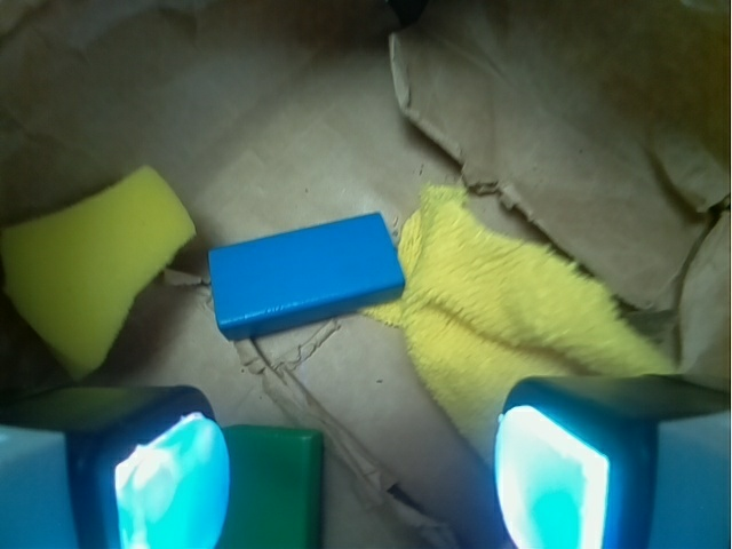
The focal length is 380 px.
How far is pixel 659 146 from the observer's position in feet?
0.46

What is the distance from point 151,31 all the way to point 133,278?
0.08m

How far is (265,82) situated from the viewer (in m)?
0.15

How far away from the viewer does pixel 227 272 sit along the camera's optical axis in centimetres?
12.2

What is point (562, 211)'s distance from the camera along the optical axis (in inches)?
5.57

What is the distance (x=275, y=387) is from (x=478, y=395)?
0.07 metres

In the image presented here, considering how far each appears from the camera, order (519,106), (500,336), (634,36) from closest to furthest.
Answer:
(500,336)
(634,36)
(519,106)

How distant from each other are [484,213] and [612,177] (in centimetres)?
5.9

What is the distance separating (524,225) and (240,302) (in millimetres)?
107

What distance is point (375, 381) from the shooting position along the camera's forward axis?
0.13 metres

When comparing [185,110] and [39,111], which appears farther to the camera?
[185,110]

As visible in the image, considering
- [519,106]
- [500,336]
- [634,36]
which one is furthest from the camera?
[519,106]

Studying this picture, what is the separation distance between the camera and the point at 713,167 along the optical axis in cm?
12.2

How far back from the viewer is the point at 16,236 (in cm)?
9.4

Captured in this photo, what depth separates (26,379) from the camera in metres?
0.12

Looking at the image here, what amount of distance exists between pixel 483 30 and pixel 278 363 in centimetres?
15.8

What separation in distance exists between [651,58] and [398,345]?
140 millimetres

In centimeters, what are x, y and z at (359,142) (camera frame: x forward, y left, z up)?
(15.4, -0.5, 5.6)

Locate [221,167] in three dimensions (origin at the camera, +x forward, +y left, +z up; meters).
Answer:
(0.150, 0.051, 0.045)

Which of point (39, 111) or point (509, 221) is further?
point (509, 221)

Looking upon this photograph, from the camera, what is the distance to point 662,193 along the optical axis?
14.5cm

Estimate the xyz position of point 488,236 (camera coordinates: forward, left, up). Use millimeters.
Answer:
(89, -34, 10)
